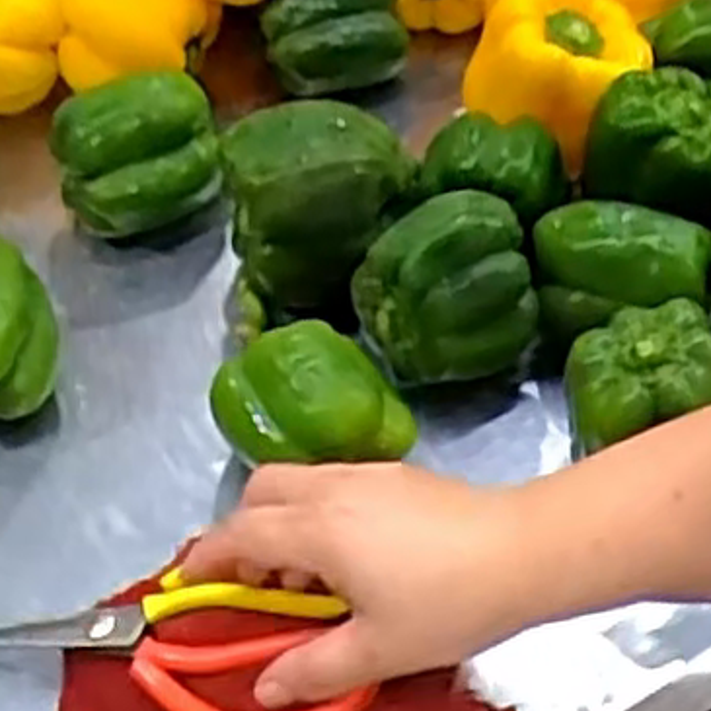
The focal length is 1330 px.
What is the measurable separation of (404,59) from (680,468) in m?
0.410

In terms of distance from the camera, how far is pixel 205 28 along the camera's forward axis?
2.463ft

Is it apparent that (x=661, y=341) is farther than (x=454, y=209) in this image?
No

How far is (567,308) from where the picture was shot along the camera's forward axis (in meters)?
0.640

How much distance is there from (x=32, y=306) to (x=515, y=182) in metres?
0.242

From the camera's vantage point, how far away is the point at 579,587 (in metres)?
0.459

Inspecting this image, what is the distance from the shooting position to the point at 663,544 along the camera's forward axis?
45.1 cm

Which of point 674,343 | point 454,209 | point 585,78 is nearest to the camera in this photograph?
point 674,343

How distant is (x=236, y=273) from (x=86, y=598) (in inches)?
7.66

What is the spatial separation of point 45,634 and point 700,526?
0.884 feet

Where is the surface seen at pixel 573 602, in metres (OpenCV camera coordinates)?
(0.076, 0.086, 0.463)

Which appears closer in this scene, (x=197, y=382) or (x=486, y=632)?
(x=486, y=632)

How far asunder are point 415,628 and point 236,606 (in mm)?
100

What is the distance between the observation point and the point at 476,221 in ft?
2.033

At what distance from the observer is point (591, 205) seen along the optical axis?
63.7 centimetres

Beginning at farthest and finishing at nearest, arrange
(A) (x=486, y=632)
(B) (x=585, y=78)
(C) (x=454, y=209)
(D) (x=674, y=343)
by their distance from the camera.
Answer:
(B) (x=585, y=78)
(C) (x=454, y=209)
(D) (x=674, y=343)
(A) (x=486, y=632)

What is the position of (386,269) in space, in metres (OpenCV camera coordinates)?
(0.015, -0.040, 0.622)

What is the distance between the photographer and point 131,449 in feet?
2.120

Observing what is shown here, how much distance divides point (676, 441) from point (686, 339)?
0.105 metres

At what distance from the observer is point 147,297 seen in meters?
0.701

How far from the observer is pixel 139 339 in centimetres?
68.5

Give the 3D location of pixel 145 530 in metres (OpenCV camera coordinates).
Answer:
(-0.097, 0.081, 0.613)

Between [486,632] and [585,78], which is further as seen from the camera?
[585,78]
